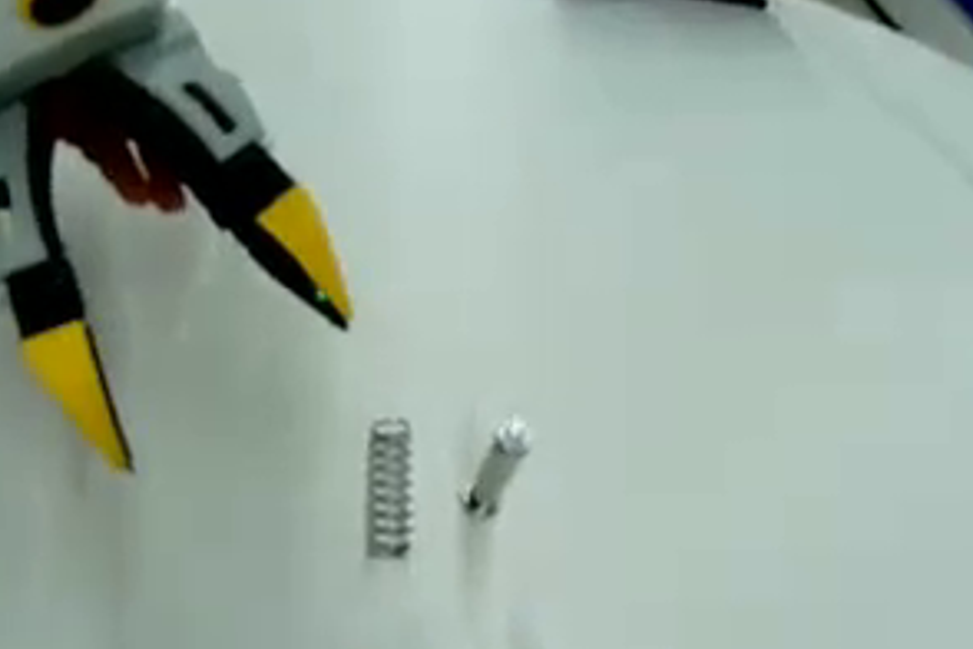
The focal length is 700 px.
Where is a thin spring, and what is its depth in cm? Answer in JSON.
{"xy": [395, 432], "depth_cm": 26.4}
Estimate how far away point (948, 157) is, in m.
0.52
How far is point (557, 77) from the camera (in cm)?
43.0
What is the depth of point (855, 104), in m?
0.52
